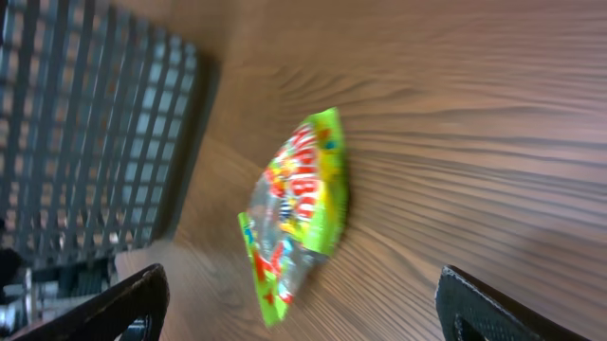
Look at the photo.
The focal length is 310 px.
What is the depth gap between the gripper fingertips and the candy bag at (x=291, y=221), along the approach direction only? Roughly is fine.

about 15 cm

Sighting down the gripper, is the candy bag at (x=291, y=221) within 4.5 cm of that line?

no

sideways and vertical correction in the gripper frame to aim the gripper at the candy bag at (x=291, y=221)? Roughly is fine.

left: 1 cm and down: 8 cm

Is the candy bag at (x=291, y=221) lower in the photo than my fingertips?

no

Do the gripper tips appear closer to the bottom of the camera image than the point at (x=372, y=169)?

yes

